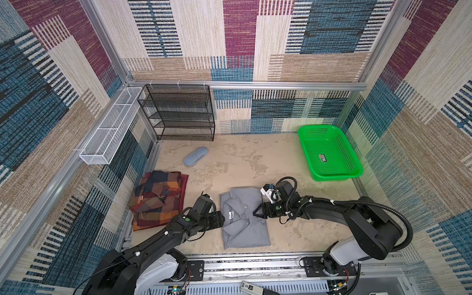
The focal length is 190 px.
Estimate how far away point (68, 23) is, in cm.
63.3
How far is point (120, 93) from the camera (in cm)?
87.8
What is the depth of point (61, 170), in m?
0.589
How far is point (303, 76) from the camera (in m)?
0.975
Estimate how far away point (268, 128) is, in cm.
124.8
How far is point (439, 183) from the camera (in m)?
0.616
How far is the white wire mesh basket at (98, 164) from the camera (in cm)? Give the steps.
Edges: (88, 164), (109, 163)
Physical span ≈ 7.3 cm
Span in pixels = √((109 - 88)² + (164 - 163)²) = 21 px
Distance from the camera = focal length · physical span / span in pixels = 190 · 7.3 / 21 = 66.0 cm
